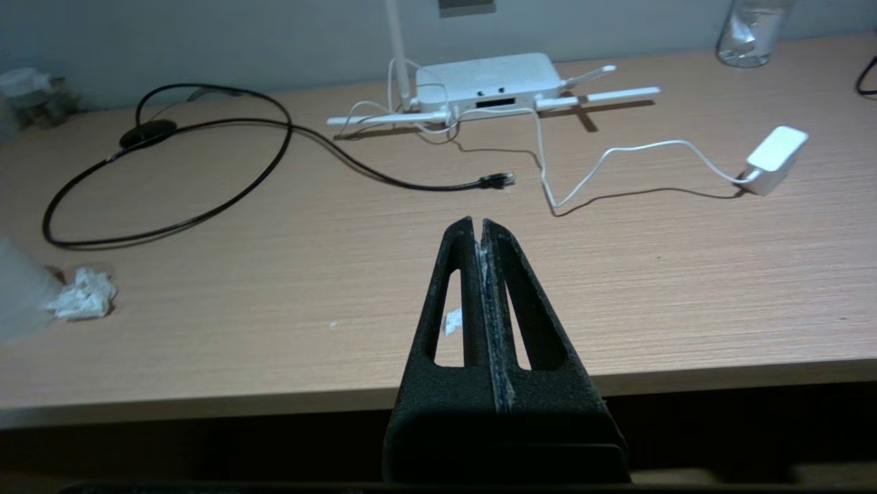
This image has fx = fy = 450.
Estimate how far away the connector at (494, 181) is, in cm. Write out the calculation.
Actual size ≈ 4.0 cm
Edge pixels: (479, 183), (514, 179)
Size in pixels = √((514 − 479)² + (183 − 179)²) = 35 px
Distance from the camera = focal length × actual size / size in pixels = 450 × 4.0 / 35 = 51.4 cm
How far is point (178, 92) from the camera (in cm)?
75.1
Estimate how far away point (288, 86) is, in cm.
74.6
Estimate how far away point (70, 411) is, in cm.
36.3
